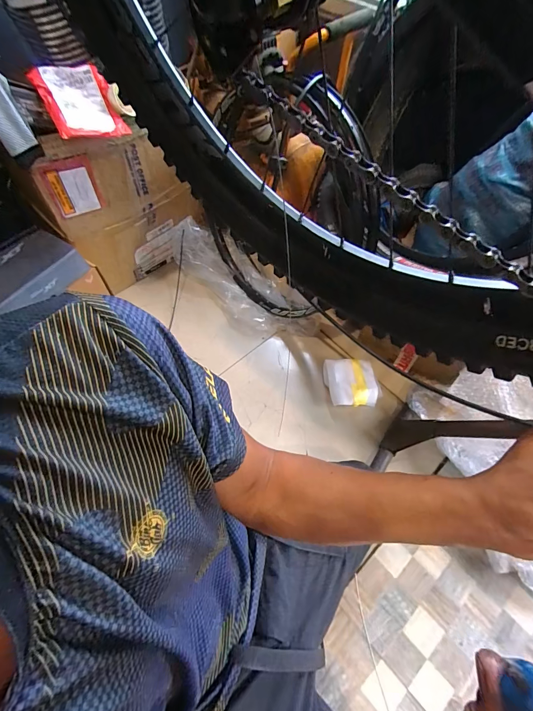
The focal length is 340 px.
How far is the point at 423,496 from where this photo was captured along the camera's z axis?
274 millimetres

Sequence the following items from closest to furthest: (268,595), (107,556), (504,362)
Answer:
(107,556) < (504,362) < (268,595)

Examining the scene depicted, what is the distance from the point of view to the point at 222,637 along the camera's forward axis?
0.392 metres

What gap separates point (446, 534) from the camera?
262 millimetres

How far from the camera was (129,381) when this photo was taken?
0.229 meters

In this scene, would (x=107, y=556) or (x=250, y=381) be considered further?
(x=250, y=381)

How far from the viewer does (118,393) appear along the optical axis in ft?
0.727

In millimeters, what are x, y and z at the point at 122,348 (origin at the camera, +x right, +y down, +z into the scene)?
(-95, -5, 226)

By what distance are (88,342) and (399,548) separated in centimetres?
87.0

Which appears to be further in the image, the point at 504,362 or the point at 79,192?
the point at 79,192

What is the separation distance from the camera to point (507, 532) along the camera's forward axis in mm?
228

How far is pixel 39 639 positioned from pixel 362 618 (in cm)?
78.3

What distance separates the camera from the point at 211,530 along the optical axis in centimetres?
31.8

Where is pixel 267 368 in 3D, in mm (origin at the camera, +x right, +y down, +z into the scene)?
(3, 40, 1055)

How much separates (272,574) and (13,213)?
1.164 meters

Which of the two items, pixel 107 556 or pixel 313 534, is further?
pixel 313 534

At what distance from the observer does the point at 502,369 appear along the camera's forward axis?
27.0 cm

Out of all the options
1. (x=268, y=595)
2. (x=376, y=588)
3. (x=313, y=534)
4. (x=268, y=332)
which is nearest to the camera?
(x=313, y=534)

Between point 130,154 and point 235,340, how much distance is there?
56.6cm

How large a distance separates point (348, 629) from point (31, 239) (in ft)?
3.786

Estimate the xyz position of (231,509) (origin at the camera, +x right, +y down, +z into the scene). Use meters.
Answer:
(-0.038, 0.167, 0.372)

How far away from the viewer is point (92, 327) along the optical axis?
22.5 cm

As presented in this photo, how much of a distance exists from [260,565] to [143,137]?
95.6 cm
